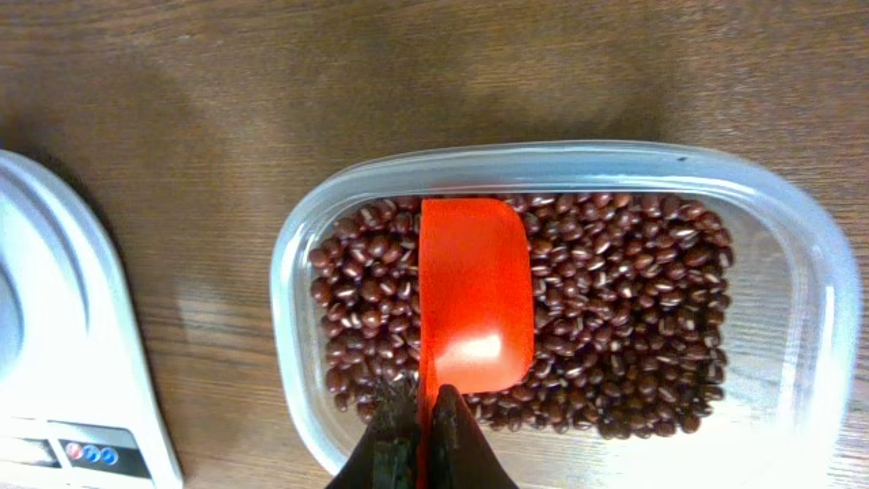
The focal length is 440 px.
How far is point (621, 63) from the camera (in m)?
0.169
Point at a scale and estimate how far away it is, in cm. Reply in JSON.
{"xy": [83, 429], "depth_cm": 26.5}
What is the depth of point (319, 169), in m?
0.210
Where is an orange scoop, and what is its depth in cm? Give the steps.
Pixel: (475, 276)
Edges: (421, 339), (532, 339)
Apparent span = 532 − 421 = 111 px
True span ≈ 2.8 cm
Distance = focal length × true span ÷ apparent span = 440 × 2.8 ÷ 111 = 11.1 cm
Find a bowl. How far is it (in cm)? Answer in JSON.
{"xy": [797, 381], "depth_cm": 11.6}
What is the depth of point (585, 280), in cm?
15.8
